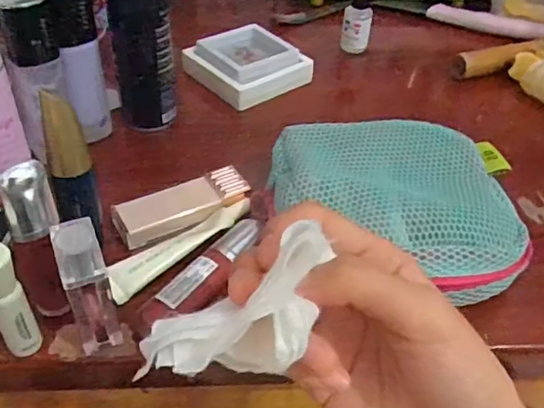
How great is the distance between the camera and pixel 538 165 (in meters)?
0.530

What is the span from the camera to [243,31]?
0.528 metres

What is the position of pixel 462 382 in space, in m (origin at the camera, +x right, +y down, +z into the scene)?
(0.066, 0.062, 0.195)

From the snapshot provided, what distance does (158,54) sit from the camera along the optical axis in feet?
1.352

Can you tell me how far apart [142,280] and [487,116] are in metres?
0.395

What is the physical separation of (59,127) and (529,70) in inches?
16.73

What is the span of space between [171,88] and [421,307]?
30.5cm

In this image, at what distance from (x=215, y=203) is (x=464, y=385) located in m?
0.214

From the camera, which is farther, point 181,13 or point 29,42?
point 181,13

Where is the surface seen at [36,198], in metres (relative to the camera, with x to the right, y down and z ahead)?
(-0.112, -0.003, 0.262)

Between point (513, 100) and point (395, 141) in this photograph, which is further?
point (513, 100)

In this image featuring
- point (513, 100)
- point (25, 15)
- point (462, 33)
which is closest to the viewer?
point (25, 15)

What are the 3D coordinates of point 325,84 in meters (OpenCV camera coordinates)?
(0.061, -0.135, 0.629)

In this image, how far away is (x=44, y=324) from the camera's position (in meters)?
0.298

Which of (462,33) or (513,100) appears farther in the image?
(462,33)

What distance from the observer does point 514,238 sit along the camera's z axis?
1.059 feet

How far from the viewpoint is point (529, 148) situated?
0.536m

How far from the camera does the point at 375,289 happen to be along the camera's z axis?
19.6cm

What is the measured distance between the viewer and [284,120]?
638mm

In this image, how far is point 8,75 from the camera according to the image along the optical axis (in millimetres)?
359

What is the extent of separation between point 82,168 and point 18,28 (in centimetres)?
12.5

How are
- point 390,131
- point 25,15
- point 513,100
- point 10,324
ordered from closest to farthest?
point 10,324 < point 25,15 < point 390,131 < point 513,100

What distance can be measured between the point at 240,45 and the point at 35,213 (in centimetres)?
30.9
